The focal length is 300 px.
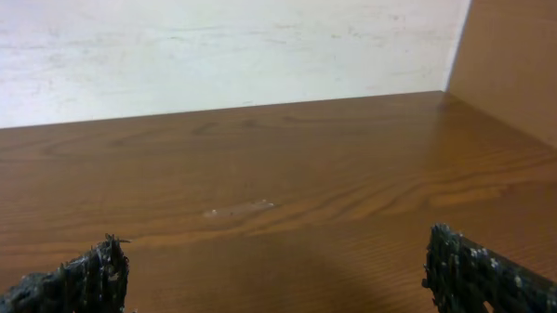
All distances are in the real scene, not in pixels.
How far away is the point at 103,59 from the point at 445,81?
2.378ft

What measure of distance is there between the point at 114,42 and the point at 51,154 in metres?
0.215

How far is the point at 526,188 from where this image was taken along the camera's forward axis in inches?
15.95

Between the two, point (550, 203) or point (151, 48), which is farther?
point (151, 48)

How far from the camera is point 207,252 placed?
1.006 feet

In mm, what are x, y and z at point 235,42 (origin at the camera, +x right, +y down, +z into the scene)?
(-80, -213, 556)

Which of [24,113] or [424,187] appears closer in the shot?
[424,187]

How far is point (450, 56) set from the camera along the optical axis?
680 mm

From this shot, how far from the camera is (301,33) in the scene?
57.7cm

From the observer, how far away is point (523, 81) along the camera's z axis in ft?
1.760

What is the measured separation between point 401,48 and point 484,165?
312mm

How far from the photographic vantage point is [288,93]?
24.96 inches

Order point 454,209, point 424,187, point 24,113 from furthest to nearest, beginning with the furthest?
point 24,113, point 424,187, point 454,209

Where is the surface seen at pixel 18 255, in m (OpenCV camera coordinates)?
(-0.266, 0.102, 0.297)

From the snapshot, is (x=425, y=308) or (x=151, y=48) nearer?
(x=425, y=308)

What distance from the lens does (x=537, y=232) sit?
33.7cm

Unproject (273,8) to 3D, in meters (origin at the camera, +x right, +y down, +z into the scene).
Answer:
(-0.009, -0.268, 0.542)

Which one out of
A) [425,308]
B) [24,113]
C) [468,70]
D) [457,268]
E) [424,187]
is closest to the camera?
[457,268]

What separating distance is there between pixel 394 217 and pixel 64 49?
0.576 metres

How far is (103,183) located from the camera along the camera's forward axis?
400mm

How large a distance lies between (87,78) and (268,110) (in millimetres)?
336

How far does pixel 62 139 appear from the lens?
50.0 cm

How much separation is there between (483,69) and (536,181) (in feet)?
0.961
